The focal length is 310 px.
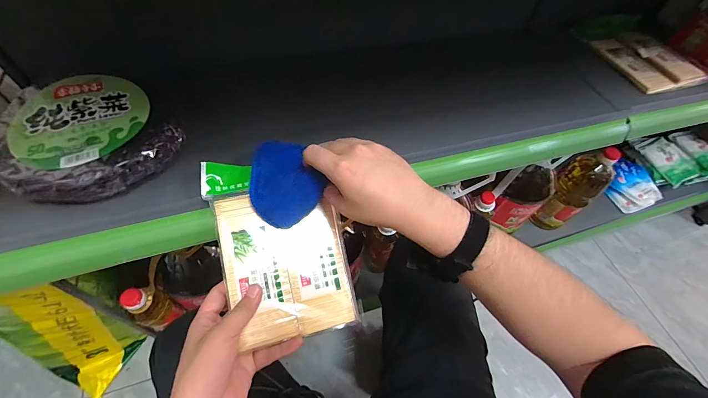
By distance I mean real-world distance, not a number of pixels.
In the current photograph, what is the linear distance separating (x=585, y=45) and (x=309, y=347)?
2.989 feet

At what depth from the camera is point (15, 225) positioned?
0.339m

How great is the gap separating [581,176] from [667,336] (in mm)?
607

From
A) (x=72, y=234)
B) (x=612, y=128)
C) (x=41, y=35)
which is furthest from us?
(x=612, y=128)

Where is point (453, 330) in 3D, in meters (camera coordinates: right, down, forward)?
(0.149, 0.197, 0.470)

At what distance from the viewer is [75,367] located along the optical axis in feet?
2.404

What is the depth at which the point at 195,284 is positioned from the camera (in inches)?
20.70

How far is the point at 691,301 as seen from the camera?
971mm

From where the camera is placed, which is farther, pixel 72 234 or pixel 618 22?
pixel 618 22

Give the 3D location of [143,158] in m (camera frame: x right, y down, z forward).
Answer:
(-0.238, -0.046, 0.356)

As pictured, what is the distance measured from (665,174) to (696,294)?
39.0cm

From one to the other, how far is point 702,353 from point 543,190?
0.773m

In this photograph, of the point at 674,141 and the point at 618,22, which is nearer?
the point at 618,22

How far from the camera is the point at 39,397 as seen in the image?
0.727 metres

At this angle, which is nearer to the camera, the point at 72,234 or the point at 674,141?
the point at 72,234

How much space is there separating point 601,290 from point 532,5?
2.821 feet

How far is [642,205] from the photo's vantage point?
0.929 meters

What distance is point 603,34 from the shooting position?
60.8 cm

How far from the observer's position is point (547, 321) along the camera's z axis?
276 mm

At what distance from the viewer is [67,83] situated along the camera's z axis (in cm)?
39.4

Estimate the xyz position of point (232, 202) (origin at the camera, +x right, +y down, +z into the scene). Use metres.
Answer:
(-0.138, 0.004, 0.357)

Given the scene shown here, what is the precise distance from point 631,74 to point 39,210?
0.906m

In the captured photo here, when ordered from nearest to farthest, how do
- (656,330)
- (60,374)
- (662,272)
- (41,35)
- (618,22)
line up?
(41,35) < (618,22) < (60,374) < (656,330) < (662,272)
